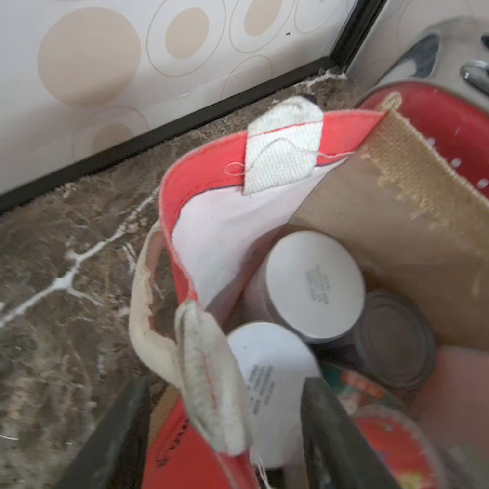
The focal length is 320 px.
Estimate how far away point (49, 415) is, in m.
0.276
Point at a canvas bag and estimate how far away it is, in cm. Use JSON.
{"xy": [346, 175], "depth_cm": 23.4}
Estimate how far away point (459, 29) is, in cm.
30.0
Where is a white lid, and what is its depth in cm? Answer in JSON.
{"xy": [313, 279], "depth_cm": 26.0}
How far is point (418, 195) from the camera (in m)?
0.222
